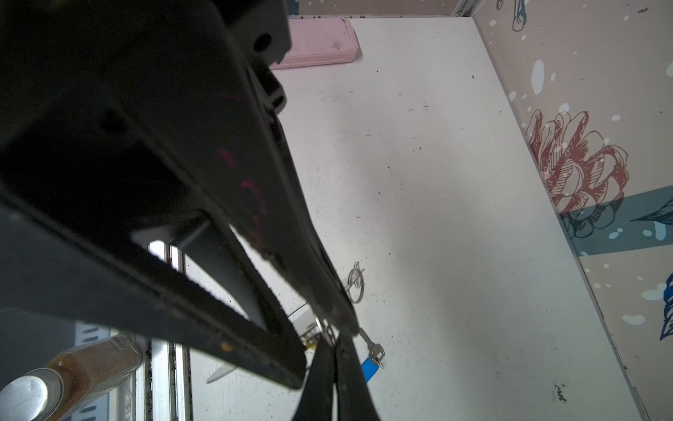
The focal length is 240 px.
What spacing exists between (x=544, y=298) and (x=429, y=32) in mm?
595

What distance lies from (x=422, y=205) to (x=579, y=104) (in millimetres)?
365

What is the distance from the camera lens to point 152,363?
0.324 metres

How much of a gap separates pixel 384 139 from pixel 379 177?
0.257 feet

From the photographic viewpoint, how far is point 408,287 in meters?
0.405

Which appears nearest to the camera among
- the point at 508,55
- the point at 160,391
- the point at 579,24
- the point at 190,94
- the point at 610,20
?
the point at 190,94

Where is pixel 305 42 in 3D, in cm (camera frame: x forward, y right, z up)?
(47.3, -6.1, 30.8)

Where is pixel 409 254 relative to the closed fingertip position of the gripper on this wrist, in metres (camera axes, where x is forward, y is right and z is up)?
(0.326, 0.133, -0.029)

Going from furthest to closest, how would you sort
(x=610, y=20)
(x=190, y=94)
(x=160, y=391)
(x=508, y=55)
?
(x=508, y=55), (x=610, y=20), (x=160, y=391), (x=190, y=94)

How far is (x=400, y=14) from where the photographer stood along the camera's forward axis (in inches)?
25.05

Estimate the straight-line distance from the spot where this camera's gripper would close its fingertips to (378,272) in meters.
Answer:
0.323

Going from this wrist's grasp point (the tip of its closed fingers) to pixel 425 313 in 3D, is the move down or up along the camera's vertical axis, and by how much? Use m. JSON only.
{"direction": "down", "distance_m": 0.118}

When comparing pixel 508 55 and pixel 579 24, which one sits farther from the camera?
pixel 508 55

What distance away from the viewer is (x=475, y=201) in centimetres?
47.0

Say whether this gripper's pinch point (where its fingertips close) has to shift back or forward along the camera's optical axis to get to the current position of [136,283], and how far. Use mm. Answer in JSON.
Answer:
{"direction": "back", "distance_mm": 47}

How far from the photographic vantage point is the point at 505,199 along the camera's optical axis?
483mm

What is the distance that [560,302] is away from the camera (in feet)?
1.451

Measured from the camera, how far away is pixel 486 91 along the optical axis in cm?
55.3

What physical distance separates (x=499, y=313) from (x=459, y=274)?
0.092 metres

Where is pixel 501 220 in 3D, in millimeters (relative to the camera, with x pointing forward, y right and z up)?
(469, 328, -25)

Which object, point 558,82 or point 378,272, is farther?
point 558,82

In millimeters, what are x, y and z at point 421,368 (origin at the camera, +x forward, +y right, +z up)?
(375, 136, -240)

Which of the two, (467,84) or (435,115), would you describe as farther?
(467,84)

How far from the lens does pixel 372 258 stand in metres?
0.408

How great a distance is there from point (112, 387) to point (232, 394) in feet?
0.465

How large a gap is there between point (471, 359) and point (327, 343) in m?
0.427

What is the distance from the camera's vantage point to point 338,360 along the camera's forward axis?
0.248ft
